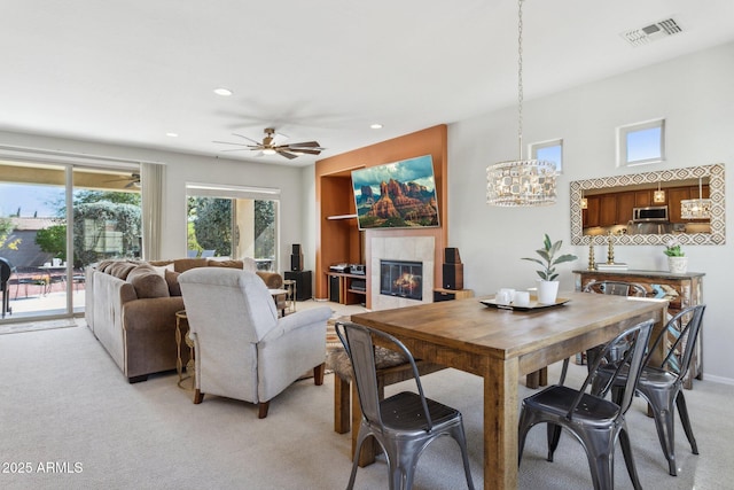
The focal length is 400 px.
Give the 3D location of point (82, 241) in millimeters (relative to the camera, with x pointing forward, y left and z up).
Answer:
(6195, 4425, 53)

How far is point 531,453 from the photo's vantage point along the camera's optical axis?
2.19m

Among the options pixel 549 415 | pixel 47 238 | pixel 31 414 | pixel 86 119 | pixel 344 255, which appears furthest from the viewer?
pixel 344 255

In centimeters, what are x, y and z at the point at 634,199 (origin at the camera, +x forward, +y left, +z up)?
(371, -249, 43)

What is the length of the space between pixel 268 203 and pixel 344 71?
186 inches

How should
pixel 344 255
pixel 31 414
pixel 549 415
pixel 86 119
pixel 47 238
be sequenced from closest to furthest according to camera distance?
pixel 549 415 < pixel 31 414 < pixel 86 119 < pixel 47 238 < pixel 344 255

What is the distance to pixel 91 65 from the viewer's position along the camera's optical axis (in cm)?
349

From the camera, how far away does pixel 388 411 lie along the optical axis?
1.78 meters

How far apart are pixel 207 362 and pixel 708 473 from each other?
2.98m

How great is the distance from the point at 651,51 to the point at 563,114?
3.18 feet

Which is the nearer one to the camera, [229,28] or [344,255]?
[229,28]

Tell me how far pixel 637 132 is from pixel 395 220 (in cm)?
324

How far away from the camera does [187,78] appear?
12.4 ft

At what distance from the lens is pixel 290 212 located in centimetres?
817

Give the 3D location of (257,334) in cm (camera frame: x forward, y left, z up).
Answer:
(261, 72, -58)

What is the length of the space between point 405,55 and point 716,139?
104 inches

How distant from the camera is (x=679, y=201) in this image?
3463mm

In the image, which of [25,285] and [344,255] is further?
[344,255]

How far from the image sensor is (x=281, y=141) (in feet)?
18.7

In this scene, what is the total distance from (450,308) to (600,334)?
773 mm

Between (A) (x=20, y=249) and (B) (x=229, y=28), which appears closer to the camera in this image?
(B) (x=229, y=28)

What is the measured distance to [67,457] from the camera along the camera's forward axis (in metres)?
2.17

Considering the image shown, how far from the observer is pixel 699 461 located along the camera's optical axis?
6.86 feet
